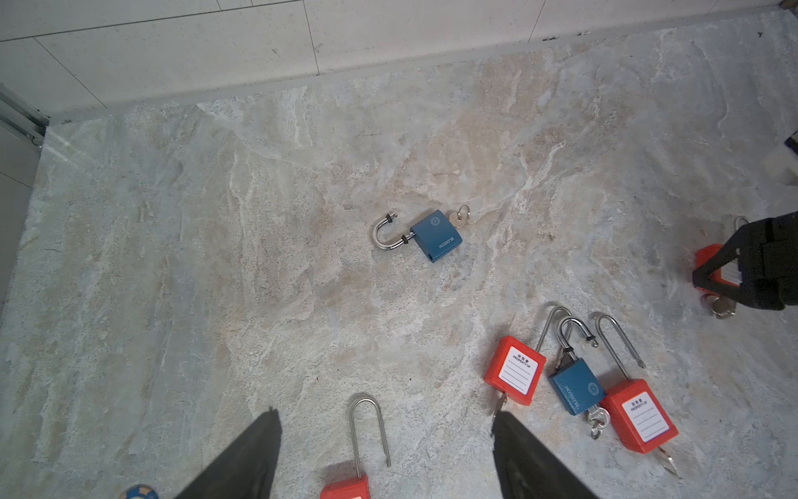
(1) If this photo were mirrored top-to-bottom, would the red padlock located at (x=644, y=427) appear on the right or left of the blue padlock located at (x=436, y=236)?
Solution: right
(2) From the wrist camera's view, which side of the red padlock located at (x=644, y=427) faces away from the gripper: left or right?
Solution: right
